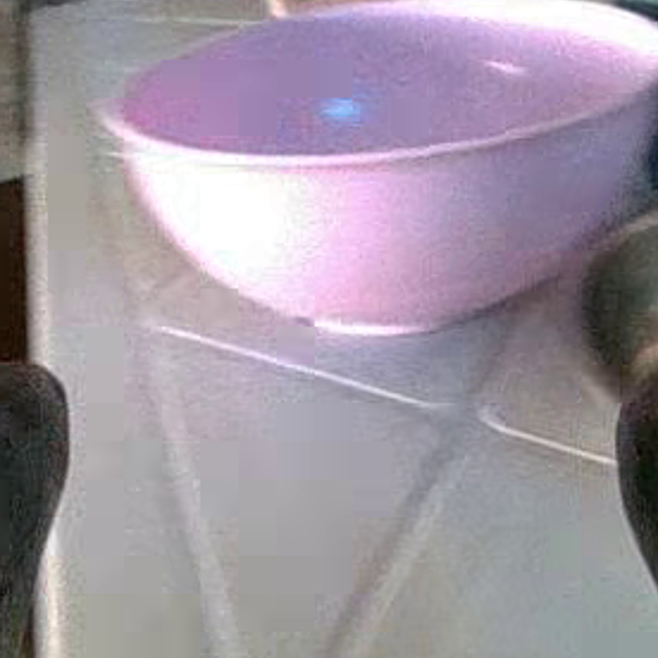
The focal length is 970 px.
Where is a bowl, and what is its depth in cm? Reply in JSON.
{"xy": [380, 168], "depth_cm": 18.8}
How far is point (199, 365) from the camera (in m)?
0.249
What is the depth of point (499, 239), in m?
0.204
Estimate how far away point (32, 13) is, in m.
0.681
